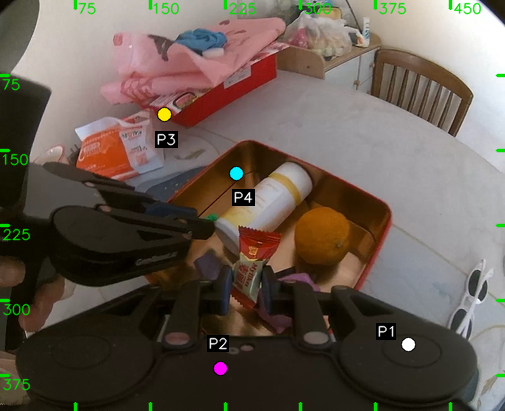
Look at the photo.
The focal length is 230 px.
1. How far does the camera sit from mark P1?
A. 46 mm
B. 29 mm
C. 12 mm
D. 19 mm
A
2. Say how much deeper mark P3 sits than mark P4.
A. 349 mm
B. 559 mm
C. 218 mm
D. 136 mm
D
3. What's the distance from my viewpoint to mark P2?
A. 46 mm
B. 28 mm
A
